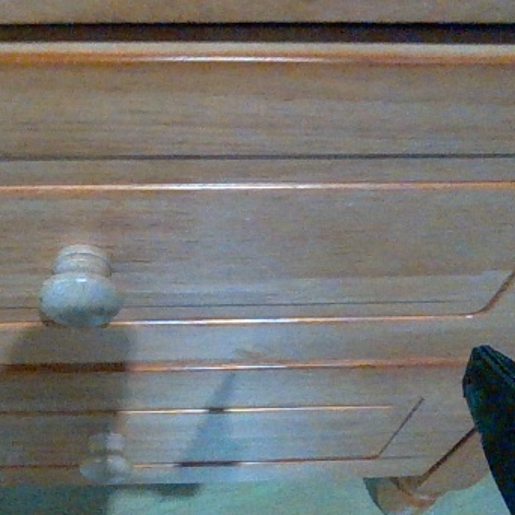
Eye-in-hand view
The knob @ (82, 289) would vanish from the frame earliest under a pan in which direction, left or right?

right

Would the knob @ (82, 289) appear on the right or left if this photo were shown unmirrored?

left

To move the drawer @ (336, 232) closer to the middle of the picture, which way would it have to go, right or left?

left

